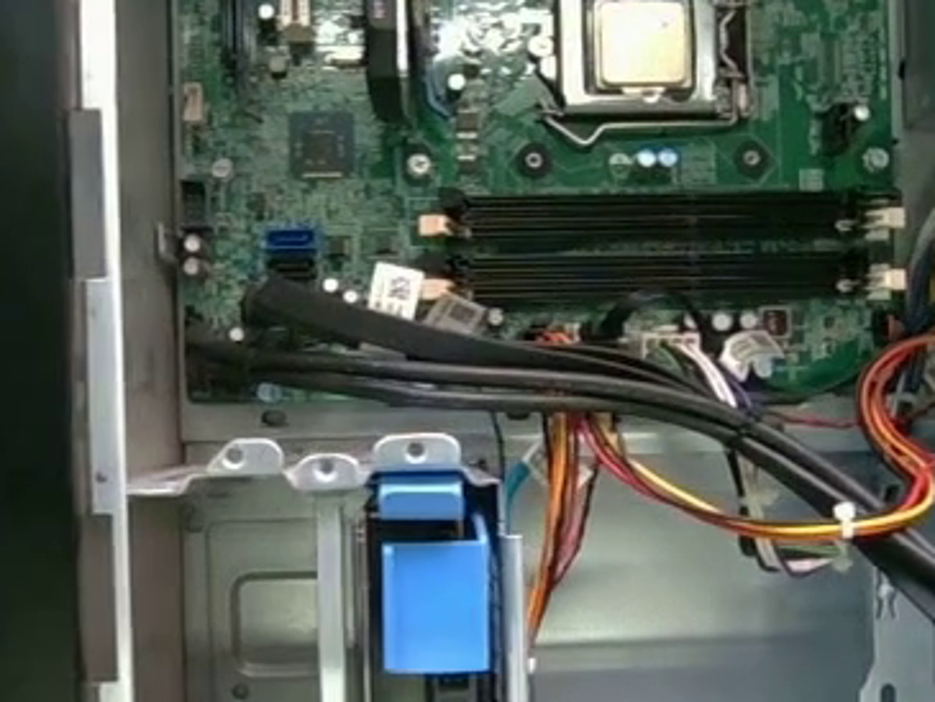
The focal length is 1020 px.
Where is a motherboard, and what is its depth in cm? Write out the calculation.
Location: (528, 65)
Endpoints: (180, 99), (892, 99)
Apparent size = 892 − 180 = 712 px
Actual size ≈ 24.3 cm
Distance from the camera = focal length × actual size / apparent size = 1020 × 24.3 / 712 = 34.8 cm
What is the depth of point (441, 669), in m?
0.20
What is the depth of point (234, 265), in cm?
33.9
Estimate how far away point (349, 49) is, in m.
0.34
